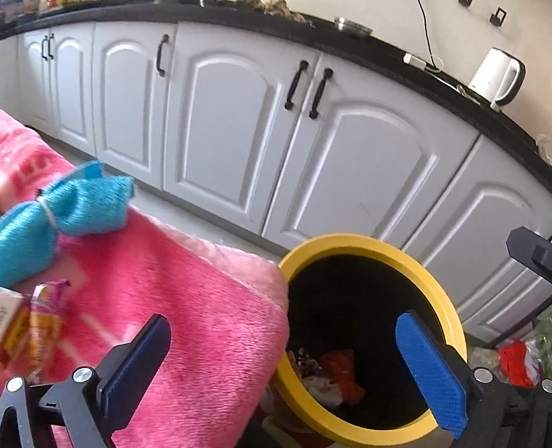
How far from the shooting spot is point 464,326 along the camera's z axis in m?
0.79

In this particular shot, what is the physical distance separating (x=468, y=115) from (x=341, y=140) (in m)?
0.30

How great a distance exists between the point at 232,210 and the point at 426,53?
94.4 centimetres

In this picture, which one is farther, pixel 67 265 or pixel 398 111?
pixel 398 111

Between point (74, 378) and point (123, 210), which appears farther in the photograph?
point (123, 210)

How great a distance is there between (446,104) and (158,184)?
0.92 meters

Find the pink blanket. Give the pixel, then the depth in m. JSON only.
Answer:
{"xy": [199, 307], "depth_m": 0.189}

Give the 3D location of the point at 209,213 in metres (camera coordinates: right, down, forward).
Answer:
(-0.233, -0.039, 0.952)

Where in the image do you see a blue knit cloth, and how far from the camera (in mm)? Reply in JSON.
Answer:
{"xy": [54, 222], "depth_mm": 166}

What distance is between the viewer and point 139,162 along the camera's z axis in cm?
91.0

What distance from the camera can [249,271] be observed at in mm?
227

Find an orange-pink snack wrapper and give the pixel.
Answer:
[45, 316]

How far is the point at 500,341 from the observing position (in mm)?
699

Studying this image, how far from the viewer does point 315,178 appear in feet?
2.31

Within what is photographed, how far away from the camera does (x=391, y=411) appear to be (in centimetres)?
29.4

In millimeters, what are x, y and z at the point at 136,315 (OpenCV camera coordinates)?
(-95, 60, 163)

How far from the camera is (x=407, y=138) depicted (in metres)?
0.55

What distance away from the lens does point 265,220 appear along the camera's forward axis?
2.803ft

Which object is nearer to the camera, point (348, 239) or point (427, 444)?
point (348, 239)

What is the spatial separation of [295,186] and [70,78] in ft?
3.38
